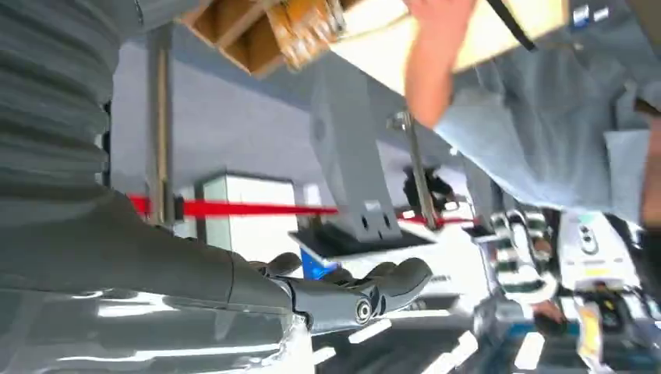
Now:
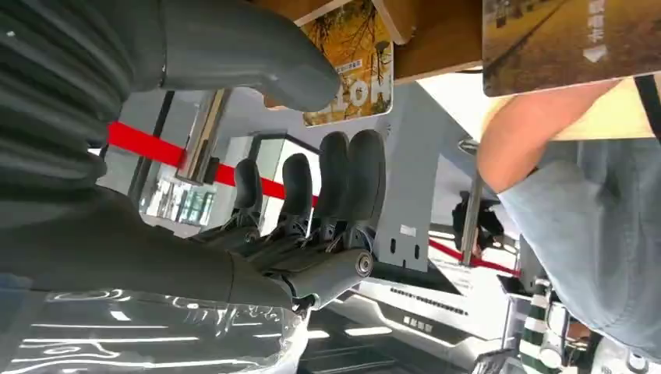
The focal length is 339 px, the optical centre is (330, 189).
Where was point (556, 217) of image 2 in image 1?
[480, 129]
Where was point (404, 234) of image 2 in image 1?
[371, 211]
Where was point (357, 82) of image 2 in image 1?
[319, 18]
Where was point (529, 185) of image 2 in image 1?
[452, 112]
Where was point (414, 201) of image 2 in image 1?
[368, 179]
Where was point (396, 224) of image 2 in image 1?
[360, 204]
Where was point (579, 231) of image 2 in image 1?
[500, 132]
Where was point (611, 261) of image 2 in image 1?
[530, 146]
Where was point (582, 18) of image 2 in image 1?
out of view
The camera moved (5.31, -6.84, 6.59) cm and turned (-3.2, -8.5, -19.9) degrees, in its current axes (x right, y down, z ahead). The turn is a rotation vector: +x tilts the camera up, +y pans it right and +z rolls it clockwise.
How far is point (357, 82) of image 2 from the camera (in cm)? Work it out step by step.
In image 1: (319, 18)
Lens distortion: small
With the camera's turn undone = (319, 18) rotated by (3.2, 8.5, 19.9) degrees = (434, 6)
Parallax in x = 434 − 357 = 77 px
Pixels from centre = 434 − 330 = 104 px
Depth = (focal length × move right − pixels from centre × move ahead) ÷ parallax = (339 × 5.31 − 104 × 6.59) ÷ 77 = (1800.09 − 685.36) ÷ 77 = 1114.73 ÷ 77 = 14.5 cm
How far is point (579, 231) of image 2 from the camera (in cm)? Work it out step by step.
In image 1: (500, 132)
Lens distortion: small
With the camera's turn undone = (500, 132) rotated by (3.2, 8.5, 19.9) degrees = (583, 183)
Parallax in y = 183 − 231 = -48 px
Pixels from centre = 183 − 189 = -6 px
Depth = (focal length × move down − pixels from centre × move ahead) ÷ parallax = (339 × (-6.84) − (-6) × 6.59) ÷ (-48) = (-2318.76 − (-39.54)) ÷ (-48) = -2279.22 ÷ (-48) = 47.5 cm
